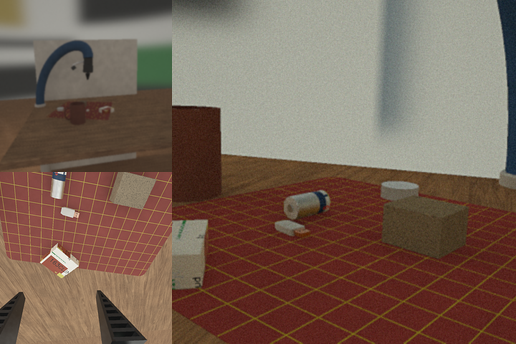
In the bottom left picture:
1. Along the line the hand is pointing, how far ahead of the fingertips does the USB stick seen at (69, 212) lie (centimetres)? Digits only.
22.4
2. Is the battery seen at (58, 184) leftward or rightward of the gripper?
left
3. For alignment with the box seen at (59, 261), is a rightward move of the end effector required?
No.
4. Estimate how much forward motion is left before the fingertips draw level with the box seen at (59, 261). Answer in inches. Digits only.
7.8
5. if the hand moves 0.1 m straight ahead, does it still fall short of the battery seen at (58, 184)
Yes.
